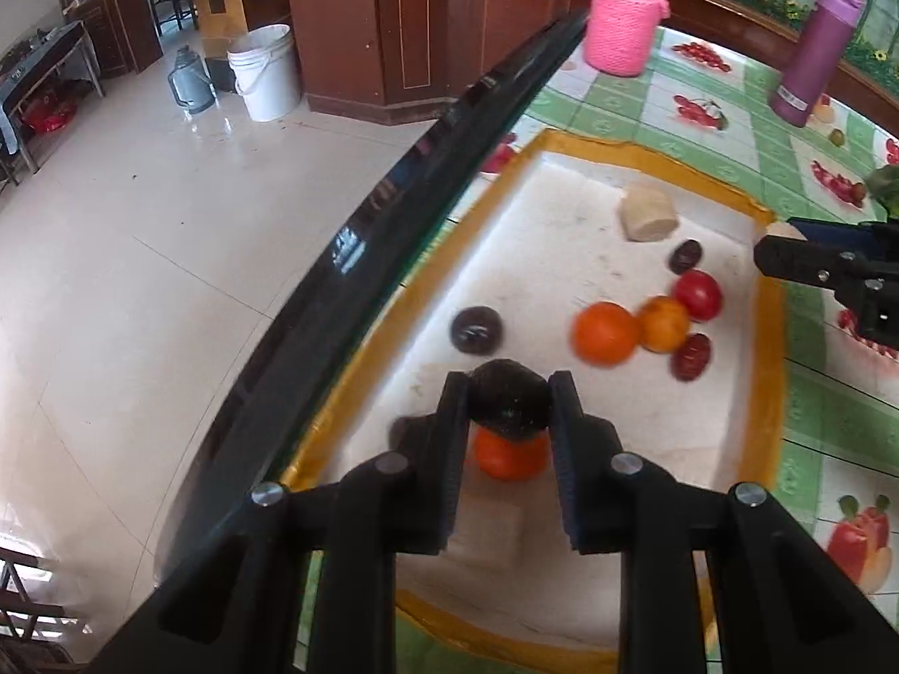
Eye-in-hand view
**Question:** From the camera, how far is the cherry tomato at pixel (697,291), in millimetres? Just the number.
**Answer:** 227

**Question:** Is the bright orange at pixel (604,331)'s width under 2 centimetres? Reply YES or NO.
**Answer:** NO

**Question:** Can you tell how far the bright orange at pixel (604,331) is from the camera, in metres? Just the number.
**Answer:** 0.202

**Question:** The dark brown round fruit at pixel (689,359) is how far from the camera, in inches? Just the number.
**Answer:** 8.2

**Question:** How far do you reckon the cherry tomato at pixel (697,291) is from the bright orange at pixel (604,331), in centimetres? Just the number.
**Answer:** 7.2

